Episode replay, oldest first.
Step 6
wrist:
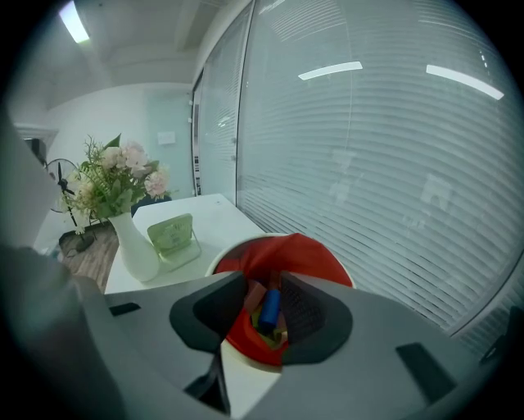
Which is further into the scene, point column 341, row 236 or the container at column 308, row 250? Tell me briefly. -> point column 341, row 236
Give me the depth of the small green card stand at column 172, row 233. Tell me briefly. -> That's 30.4 cm.
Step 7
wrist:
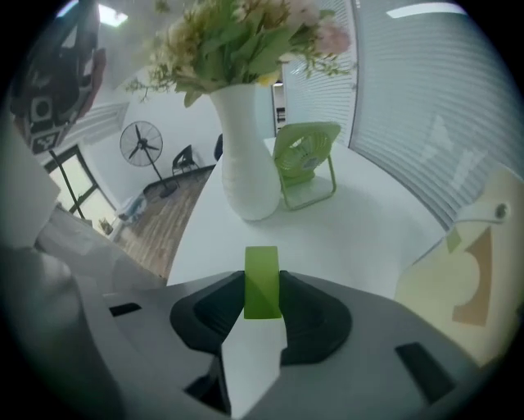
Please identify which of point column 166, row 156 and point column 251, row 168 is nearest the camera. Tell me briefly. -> Looks like point column 251, row 168.
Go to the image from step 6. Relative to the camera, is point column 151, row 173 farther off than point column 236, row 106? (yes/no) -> No
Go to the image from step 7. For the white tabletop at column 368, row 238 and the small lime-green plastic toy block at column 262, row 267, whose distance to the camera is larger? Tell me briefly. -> It would be the white tabletop.
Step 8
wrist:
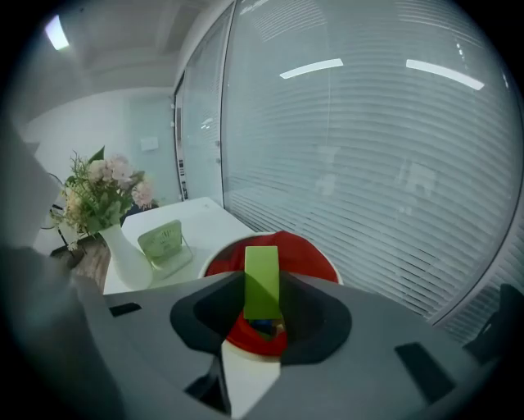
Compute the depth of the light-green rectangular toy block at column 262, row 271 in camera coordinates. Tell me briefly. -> About 10.7 cm from the camera.
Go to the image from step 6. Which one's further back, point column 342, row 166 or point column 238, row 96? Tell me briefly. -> Probably point column 238, row 96.
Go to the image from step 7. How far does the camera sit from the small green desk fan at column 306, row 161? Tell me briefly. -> That's 22.3 cm.
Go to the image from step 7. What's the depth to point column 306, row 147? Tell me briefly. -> The camera is 19.5 cm from point column 306, row 147.
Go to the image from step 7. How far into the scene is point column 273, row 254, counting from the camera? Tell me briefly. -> Roughly 11.2 cm.
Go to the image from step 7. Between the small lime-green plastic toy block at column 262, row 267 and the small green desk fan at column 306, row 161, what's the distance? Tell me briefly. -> Looks like 20.5 cm.
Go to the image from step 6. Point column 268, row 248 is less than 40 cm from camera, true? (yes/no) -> Yes
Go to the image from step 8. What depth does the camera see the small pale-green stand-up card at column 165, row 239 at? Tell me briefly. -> About 29.5 cm from the camera.
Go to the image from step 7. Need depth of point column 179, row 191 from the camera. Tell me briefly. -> Depth: 212.2 cm.
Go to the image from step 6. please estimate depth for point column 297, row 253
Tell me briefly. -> Roughly 18.7 cm.
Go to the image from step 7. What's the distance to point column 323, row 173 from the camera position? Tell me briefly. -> That's 32.6 cm.
